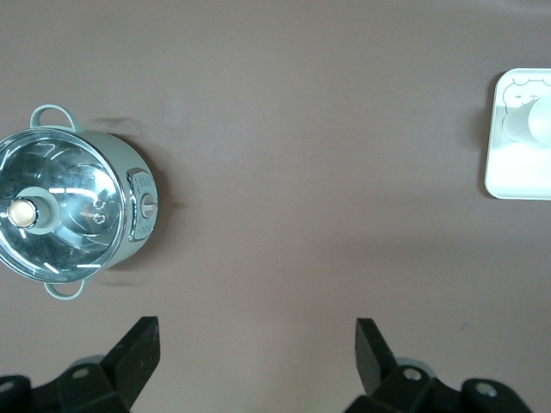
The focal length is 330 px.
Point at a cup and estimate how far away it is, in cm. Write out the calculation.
Position in the image: (527, 124)
Endpoints: (526, 104), (526, 142)
Apparent size = 142 - 104 = 38 px
Physical size ~ 5.8 cm
Distance = focal length * physical size / apparent size = 330 * 5.8 / 38 = 50.4 cm
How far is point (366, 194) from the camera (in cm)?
61.3
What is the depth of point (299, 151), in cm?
60.9
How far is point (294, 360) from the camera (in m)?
0.67
